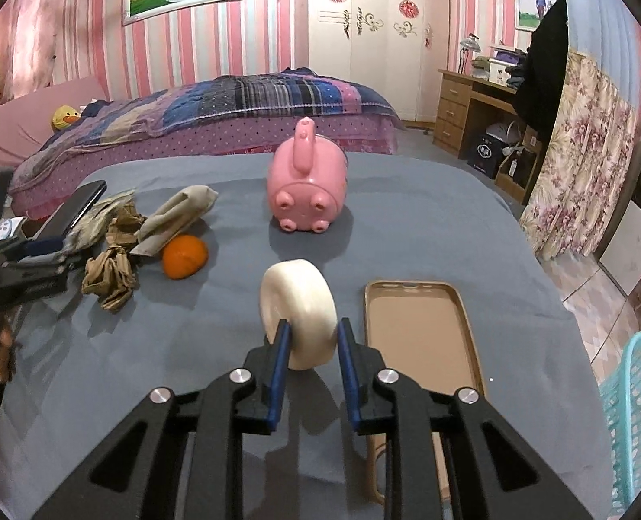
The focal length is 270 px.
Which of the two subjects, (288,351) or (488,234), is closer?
(288,351)

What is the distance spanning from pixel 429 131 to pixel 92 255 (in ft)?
10.028

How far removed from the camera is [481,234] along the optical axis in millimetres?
249

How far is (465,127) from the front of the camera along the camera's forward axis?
1735mm

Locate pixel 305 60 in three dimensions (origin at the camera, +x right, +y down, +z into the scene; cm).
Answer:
(-12.7, -187.8, 199.8)

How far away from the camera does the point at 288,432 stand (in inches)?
4.71

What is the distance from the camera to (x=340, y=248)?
0.228 metres

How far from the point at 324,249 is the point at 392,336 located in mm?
97

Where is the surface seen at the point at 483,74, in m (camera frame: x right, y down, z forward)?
(1.466, -1.636, 1.601)

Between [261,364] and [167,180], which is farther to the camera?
[167,180]

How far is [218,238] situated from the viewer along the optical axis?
0.235 m

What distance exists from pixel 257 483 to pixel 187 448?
0.041 metres

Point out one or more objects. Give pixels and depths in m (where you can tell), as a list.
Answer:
- teal basket [632,426]
- cream round roll [301,314]: 0.110 m
- table [398,214]: 0.268 m
- pink pig-shaped pot [307,198]: 0.212 m
- wrapper [95,223]
- tan phone case [420,326]: 0.167 m

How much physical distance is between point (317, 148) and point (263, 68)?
2916mm

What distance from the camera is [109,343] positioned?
0.146 meters

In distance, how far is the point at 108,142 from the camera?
0.769m

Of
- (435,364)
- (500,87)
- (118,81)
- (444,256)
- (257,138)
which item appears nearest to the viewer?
(435,364)

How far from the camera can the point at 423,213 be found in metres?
0.273
